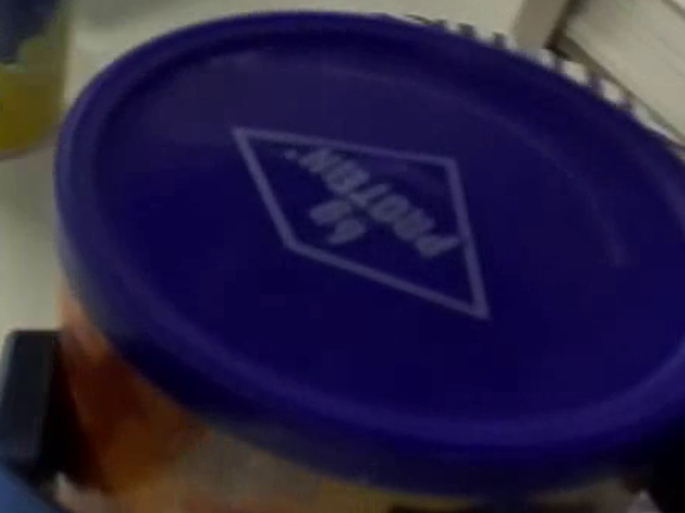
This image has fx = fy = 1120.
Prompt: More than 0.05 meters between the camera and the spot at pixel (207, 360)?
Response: yes

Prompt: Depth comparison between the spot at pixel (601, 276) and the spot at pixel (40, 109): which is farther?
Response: spot at pixel (40, 109)

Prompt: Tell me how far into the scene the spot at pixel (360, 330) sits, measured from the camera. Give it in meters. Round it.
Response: 0.13

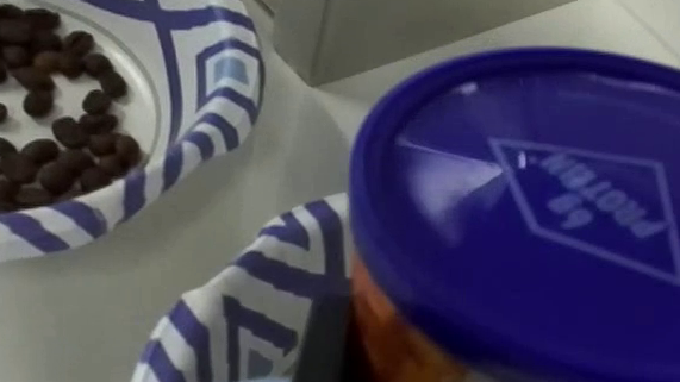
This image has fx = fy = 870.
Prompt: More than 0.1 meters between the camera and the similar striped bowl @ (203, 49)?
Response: yes

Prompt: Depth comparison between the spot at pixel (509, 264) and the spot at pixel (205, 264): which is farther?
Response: spot at pixel (205, 264)

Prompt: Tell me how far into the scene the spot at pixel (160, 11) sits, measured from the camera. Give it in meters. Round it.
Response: 0.28

